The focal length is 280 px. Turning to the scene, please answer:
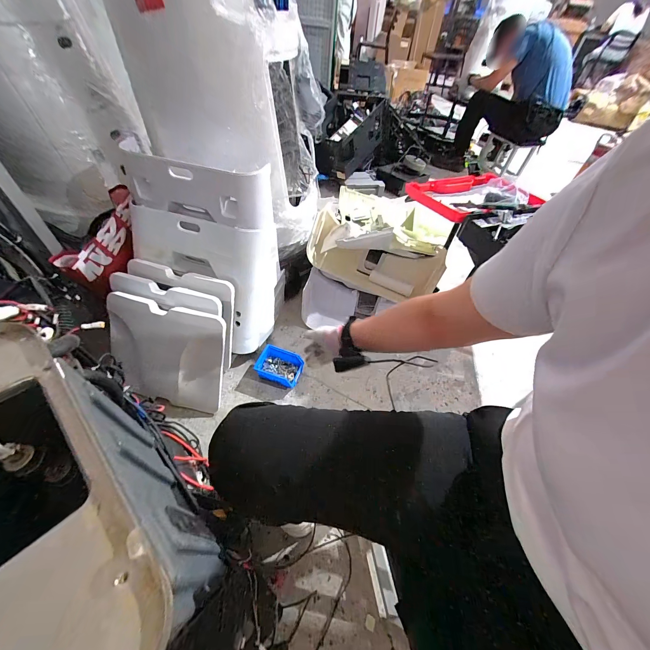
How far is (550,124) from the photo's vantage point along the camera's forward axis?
1.893 metres

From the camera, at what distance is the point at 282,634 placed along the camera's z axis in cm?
58.8

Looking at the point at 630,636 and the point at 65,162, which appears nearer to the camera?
the point at 630,636

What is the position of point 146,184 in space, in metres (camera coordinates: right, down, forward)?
(-0.503, -0.396, 0.793)

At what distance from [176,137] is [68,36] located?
15.56 inches

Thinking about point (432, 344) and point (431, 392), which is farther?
point (431, 392)

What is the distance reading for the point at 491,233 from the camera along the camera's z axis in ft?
2.395

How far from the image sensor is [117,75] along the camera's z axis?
916mm

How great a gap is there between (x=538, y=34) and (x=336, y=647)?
271.9 cm

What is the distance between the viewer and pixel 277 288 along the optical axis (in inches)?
42.63

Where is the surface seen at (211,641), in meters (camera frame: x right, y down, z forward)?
(-0.188, 0.523, 0.466)

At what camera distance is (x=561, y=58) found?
169.7cm

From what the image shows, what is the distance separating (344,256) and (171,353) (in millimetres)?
691

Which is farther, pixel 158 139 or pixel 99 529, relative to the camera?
pixel 158 139

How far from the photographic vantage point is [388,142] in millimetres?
1983

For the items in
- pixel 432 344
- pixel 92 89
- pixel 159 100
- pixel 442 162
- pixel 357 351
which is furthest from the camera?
pixel 442 162

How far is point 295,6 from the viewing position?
0.764m

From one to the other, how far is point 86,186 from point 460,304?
1.233m

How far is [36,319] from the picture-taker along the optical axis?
0.360 meters

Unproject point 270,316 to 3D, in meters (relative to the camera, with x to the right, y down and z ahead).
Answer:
(-0.198, -0.030, 1.014)

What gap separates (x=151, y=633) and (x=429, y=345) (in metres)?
0.426

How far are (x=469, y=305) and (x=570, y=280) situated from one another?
18.1 cm

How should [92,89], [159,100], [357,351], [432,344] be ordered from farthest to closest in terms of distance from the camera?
[92,89], [159,100], [357,351], [432,344]
